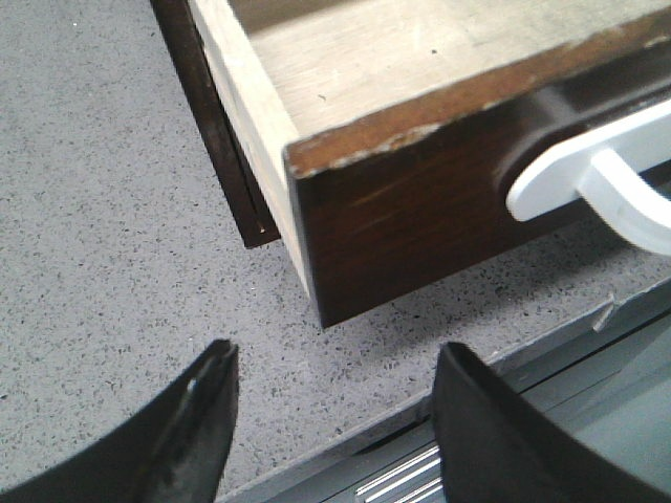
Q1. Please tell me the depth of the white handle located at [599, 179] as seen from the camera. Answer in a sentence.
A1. I'd say 134mm.

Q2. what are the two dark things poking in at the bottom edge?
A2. gripper fingers

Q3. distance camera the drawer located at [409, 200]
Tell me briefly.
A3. Estimated at 119mm.

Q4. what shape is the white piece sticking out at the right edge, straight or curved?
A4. curved, like an arch

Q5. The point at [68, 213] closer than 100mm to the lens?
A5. no

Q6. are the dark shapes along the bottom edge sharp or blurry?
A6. blurry, out of focus

